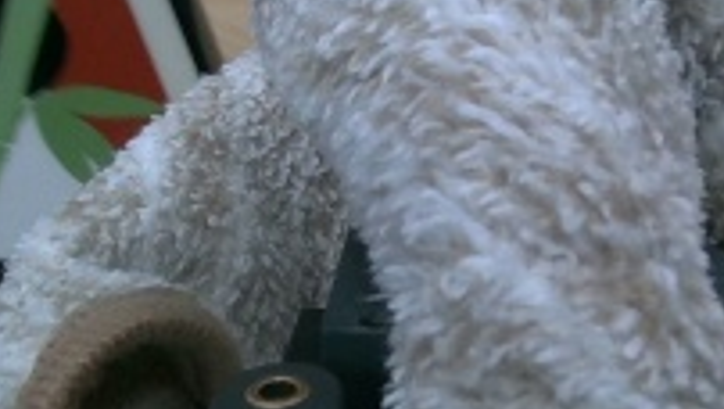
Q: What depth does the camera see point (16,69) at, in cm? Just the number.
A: 19.5
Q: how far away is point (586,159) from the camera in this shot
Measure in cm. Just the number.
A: 7.2
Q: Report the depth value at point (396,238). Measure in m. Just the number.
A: 0.075
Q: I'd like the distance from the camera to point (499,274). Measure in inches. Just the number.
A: 2.7
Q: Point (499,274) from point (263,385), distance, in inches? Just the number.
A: 1.1
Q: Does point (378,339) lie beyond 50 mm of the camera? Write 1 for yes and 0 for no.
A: 1
